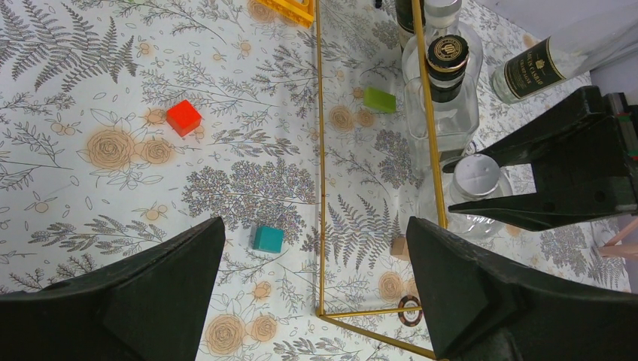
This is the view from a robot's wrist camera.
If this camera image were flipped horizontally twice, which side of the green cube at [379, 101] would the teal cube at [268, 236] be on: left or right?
left
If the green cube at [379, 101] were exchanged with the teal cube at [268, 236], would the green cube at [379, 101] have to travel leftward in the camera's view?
yes
